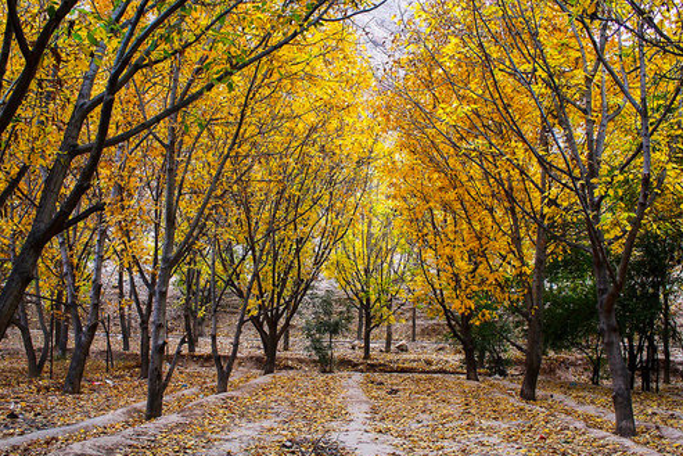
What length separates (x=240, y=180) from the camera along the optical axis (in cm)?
1143

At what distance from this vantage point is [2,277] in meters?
15.2

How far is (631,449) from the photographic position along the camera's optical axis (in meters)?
6.59

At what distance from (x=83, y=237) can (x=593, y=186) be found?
692 inches

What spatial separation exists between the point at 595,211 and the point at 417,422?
4846 millimetres

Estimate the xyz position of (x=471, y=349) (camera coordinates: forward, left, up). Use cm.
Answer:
(1697, -429, -401)

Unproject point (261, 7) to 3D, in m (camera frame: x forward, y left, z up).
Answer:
(5.65, 0.90, 2.46)

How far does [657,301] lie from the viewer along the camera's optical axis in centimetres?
1746

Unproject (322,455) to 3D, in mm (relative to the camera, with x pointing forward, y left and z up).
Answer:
(6708, 254, -2959)

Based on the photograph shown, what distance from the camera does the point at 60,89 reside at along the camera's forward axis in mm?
5943

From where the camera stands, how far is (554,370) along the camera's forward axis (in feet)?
84.3

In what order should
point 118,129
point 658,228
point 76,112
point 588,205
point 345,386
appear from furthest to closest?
point 345,386 → point 658,228 → point 118,129 → point 588,205 → point 76,112

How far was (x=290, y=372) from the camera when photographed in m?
20.8

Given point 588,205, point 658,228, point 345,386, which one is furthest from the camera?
point 345,386

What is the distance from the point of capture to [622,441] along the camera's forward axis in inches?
281

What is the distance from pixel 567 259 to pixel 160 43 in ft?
56.5

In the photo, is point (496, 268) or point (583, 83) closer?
point (583, 83)

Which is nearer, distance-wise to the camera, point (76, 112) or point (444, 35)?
point (76, 112)

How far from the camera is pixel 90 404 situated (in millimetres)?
11380

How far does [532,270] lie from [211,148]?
8380 mm

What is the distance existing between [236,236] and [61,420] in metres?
7.15

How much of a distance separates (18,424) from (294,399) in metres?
5.62

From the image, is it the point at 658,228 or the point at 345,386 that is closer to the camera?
the point at 658,228
